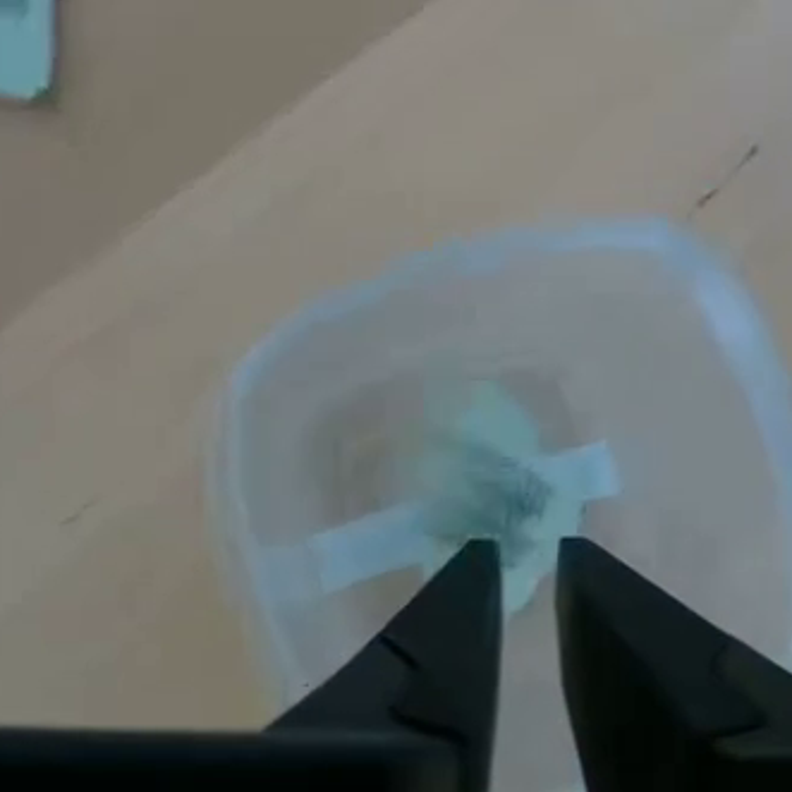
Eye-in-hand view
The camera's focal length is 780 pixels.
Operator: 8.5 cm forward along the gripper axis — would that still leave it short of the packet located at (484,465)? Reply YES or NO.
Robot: NO.
